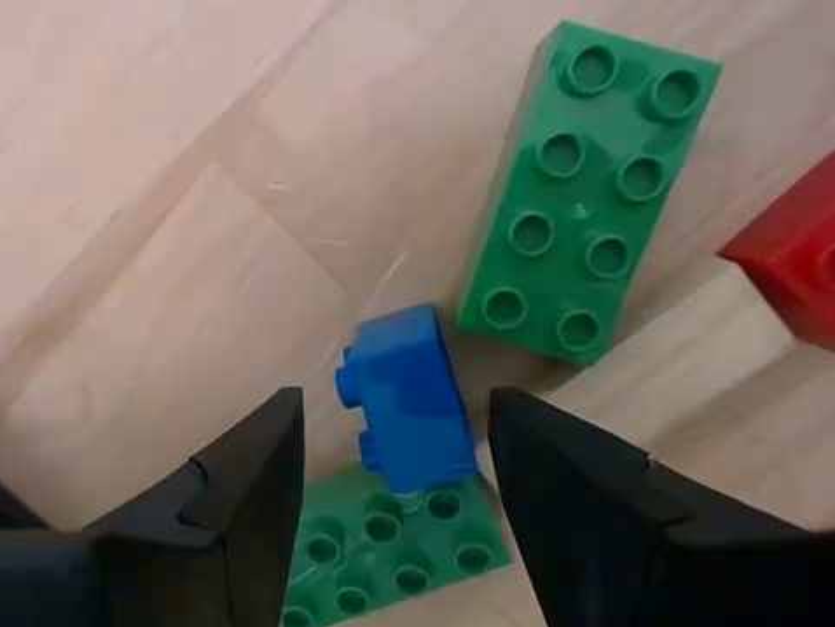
- In the camera's view, which way would the red block at [832, 254] need to slide to line up with the longer green block at [593, 192]: right or left?
[A] right
[B] left
- B
- Shove the red block at [832, 254] toward the longer green block at [593, 192]: does it go left or right in this picture?
[A] left
[B] right
- A
